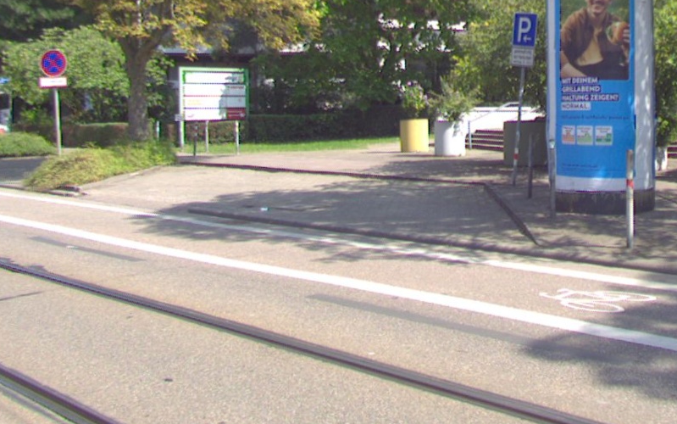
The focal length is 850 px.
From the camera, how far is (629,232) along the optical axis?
376 inches

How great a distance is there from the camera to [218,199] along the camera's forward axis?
639 inches

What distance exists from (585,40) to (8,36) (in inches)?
1639

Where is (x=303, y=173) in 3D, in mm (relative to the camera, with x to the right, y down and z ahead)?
(-776, -884, 20463)

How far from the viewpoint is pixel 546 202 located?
12.7m

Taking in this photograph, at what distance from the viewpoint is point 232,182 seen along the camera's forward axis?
1980 centimetres

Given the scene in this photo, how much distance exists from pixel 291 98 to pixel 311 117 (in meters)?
1.18

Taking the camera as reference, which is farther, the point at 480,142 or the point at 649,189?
the point at 480,142

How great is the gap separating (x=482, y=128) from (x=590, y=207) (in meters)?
19.5

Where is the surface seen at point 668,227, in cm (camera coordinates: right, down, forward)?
(393, 23, 972)

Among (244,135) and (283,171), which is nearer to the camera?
(283,171)

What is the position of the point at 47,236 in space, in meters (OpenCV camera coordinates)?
(-3.66, 0.25, 11.97)

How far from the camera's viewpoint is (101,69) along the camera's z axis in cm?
3763

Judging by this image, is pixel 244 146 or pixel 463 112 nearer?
pixel 463 112

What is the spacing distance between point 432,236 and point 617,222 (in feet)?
7.82

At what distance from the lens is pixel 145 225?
13154mm

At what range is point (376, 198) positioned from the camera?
50.4ft

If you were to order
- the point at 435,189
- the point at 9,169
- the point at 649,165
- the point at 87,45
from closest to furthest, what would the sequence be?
the point at 649,165 → the point at 435,189 → the point at 9,169 → the point at 87,45

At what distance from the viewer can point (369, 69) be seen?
36.9 meters

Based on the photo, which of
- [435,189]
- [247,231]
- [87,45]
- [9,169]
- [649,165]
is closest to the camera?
[649,165]

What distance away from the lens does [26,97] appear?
133 feet

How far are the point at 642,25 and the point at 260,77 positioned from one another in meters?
32.2

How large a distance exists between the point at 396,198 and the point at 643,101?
5.55 meters
